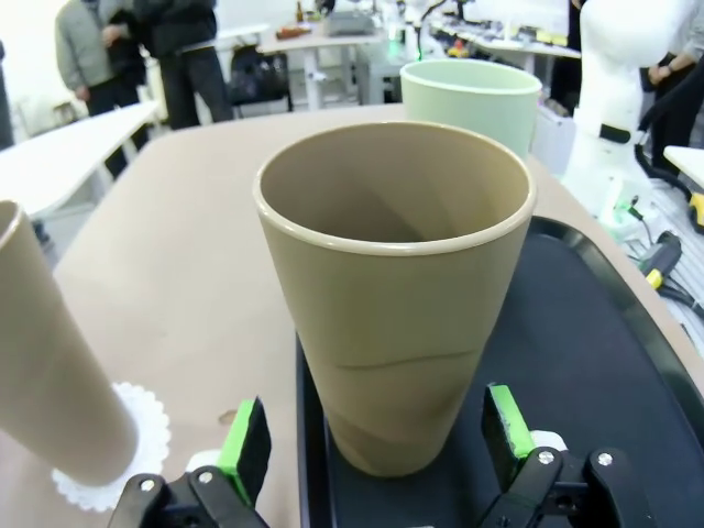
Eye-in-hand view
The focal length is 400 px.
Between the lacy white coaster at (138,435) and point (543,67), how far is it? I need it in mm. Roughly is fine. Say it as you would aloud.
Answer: two thousand seven hundred thirty-three millimetres
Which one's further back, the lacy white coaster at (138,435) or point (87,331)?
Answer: point (87,331)
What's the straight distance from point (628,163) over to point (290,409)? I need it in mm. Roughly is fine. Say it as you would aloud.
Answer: six hundred forty-nine millimetres
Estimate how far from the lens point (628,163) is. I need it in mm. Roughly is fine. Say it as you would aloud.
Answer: five hundred forty-five millimetres
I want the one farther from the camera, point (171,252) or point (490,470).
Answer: point (171,252)
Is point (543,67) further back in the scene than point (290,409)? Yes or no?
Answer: yes
